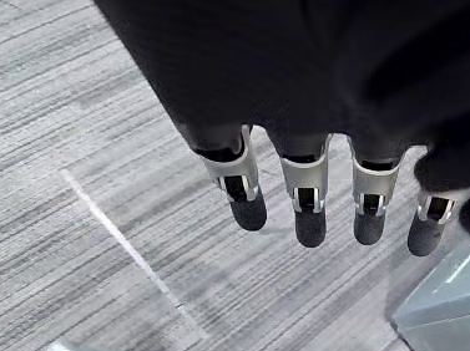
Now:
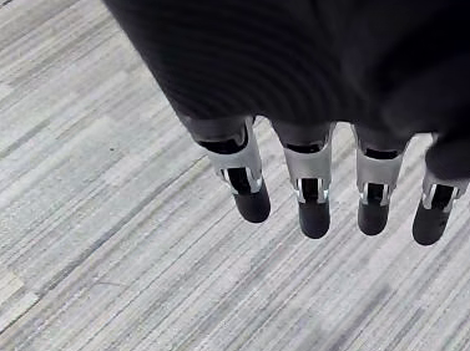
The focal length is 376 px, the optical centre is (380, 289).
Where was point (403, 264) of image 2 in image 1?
hidden
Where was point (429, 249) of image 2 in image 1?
hidden
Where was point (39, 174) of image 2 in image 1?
out of view
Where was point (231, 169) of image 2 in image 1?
on the gripper
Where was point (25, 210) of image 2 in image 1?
out of view
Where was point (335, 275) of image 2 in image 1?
hidden
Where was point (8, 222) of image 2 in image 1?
out of view
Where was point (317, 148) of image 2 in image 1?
on the gripper
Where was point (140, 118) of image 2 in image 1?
out of view
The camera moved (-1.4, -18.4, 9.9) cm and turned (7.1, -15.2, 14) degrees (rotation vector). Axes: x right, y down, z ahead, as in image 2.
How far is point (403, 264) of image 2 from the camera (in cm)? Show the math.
Match in image 1: hidden, so can't triangulate
Depth ≈ 65.8 cm
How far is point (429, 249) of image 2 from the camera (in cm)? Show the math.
Match in image 1: hidden, so can't triangulate
Depth ≈ 67.1 cm
